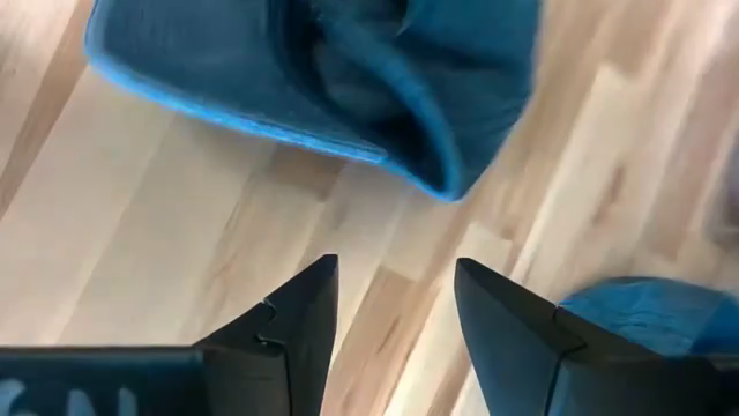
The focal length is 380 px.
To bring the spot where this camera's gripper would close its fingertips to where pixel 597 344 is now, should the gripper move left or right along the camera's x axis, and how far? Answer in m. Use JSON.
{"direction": "right", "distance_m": 0.027}

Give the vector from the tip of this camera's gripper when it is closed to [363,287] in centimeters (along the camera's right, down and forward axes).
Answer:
(-1.5, 2.5, 11.0)

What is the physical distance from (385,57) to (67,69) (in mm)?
151

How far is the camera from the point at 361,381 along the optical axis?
0.222m

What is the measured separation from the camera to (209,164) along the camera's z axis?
19.4 cm

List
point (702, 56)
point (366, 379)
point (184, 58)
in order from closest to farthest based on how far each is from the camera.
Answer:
point (184, 58)
point (366, 379)
point (702, 56)

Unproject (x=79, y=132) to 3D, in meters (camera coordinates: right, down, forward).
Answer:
(-0.141, -0.038, 0.177)

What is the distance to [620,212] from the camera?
270 millimetres

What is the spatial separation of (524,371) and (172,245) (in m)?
0.179

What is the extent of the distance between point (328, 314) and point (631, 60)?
0.297 metres

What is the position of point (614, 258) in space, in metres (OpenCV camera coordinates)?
(0.177, 0.034, 0.271)

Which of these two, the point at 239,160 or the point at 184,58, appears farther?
the point at 239,160

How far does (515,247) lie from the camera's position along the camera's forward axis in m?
0.247

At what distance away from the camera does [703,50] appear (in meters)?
0.284

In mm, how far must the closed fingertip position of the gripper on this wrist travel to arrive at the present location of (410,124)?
99

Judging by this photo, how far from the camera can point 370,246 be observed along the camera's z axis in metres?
0.220

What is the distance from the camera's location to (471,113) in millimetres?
198

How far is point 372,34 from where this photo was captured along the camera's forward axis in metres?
0.187

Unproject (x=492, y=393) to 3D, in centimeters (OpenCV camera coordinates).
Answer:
(2.7, 4.1, 8.4)

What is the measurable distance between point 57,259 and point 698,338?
31.8 centimetres

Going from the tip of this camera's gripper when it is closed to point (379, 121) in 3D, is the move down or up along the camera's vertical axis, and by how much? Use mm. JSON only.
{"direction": "up", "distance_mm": 63}

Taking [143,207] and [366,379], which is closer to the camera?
[143,207]

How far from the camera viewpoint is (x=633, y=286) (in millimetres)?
235

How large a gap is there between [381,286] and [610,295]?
147mm

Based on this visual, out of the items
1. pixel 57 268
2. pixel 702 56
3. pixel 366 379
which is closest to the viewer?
pixel 57 268

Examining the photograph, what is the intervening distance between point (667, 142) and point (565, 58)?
4.33 inches

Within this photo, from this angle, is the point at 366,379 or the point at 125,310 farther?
the point at 366,379
